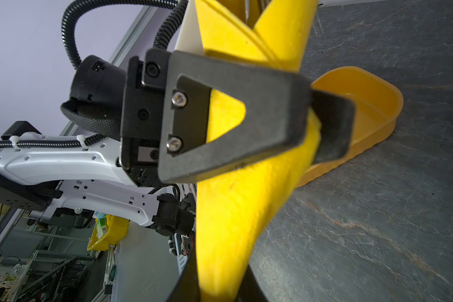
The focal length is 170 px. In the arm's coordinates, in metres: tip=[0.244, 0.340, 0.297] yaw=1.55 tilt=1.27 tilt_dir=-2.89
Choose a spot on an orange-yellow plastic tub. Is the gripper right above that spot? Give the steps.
Orange-yellow plastic tub: pixel (364, 105)
Where the gripper would land: (338, 275)
Error right in the image ~ 0.156 m
Error up in the image ~ 0.250 m
Image right, in the arm's axes = (cos(yaw), sin(yaw)) = (cos(1.55), sin(1.55)) = (0.021, 1.000)
Image up, in the arm's axes = (-sin(yaw), cos(yaw)) = (-1.000, 0.021)
Move = error right * image right + error up * image up = 0.156 * (0.021, 1.000) + 0.250 * (-1.000, 0.021) = (-0.247, 0.161) m
Target = tip + move = (0.244, 0.340) + (-0.247, 0.161) = (-0.003, 0.501) m
Distance to move = sqrt((-0.247)**2 + 0.161**2) = 0.295 m
Lined up (within 0.02 m)? 0.295 >= 0.02, so no
